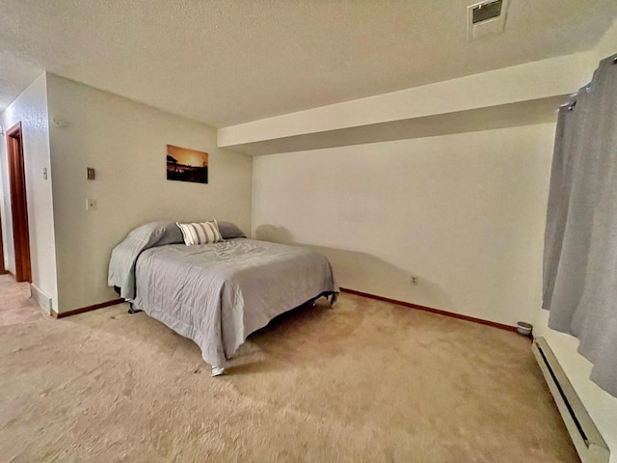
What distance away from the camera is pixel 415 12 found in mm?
1467

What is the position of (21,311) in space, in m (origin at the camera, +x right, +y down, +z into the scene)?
(-3.00, 0.83, 2.63)

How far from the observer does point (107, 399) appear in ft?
5.04

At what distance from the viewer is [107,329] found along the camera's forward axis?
2363mm

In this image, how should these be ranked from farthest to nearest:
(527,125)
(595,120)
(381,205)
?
(381,205), (527,125), (595,120)

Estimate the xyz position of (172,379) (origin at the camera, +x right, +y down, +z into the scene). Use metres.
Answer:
(-0.94, 1.02, 1.74)

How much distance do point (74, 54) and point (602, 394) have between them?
13.5 ft

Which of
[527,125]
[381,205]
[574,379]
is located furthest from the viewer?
[381,205]

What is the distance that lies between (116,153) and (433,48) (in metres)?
3.27

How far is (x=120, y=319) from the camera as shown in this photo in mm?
2559

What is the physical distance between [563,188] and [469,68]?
3.79ft

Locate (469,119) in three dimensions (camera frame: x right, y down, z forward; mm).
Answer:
(1513, -1059, 2369)

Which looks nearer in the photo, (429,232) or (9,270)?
(429,232)

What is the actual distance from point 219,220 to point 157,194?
1000 mm

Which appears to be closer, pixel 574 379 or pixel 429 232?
pixel 574 379

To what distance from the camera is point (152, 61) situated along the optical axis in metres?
2.05

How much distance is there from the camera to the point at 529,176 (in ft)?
8.23

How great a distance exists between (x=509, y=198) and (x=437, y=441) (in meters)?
2.39

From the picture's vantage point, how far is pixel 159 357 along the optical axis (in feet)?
6.48

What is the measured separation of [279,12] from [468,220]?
8.69 ft

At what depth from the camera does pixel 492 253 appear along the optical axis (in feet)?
8.92

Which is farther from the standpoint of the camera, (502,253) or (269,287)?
(502,253)

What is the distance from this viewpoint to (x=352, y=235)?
3.60 m
